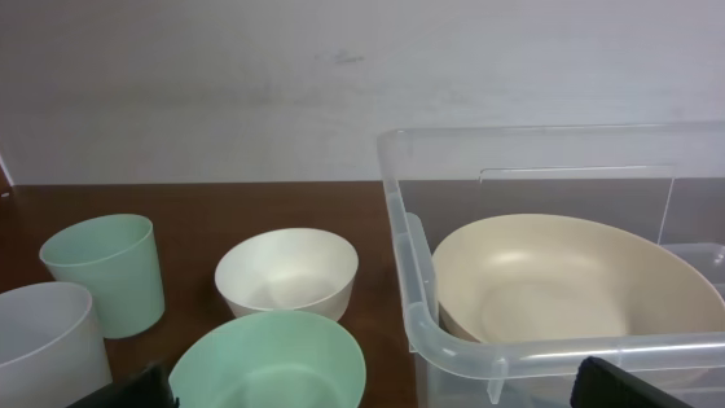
the bowl at x=289, y=270 forward distance from tips along the tool axis: 10.9 inches
sideways offset of the bowl at x=289, y=270 from fingertips: 3.4 inches left
